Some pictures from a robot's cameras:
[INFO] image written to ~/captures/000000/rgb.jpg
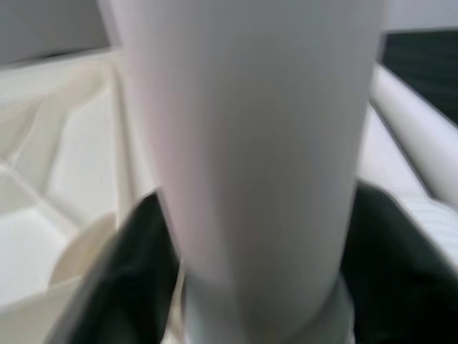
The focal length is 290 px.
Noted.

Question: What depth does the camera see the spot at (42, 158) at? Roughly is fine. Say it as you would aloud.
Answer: Twenty-six centimetres.

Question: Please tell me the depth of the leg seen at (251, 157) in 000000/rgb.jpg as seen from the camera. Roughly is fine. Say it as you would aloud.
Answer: Five centimetres.

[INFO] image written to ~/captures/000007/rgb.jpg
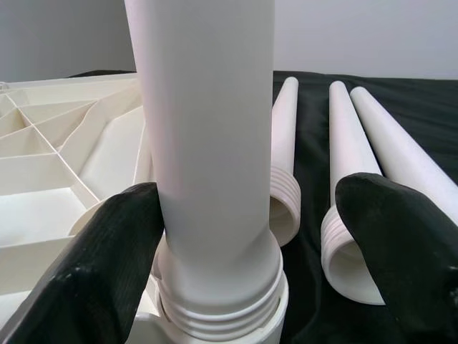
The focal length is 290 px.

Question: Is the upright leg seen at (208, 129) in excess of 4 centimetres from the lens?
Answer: Yes.

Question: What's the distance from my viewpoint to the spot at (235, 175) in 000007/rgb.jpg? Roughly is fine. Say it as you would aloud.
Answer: Eight centimetres.

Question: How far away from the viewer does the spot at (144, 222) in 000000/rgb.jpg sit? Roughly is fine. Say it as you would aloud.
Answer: Six centimetres.

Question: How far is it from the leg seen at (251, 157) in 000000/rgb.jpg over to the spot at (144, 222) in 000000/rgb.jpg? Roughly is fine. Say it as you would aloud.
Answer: Three centimetres.

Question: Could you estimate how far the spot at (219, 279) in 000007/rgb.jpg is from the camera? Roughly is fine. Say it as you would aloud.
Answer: Nine centimetres.

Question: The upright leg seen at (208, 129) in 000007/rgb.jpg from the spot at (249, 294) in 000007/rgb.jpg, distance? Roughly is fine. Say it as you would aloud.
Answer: Five centimetres.

